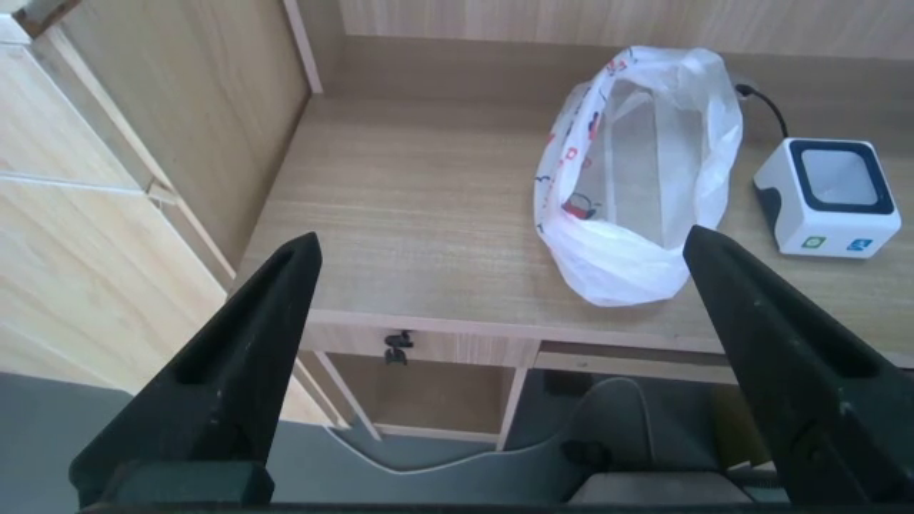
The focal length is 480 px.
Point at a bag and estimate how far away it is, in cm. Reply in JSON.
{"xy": [646, 136], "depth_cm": 59.5}
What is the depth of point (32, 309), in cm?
67.9
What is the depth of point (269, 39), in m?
0.54
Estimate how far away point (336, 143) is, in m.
0.60
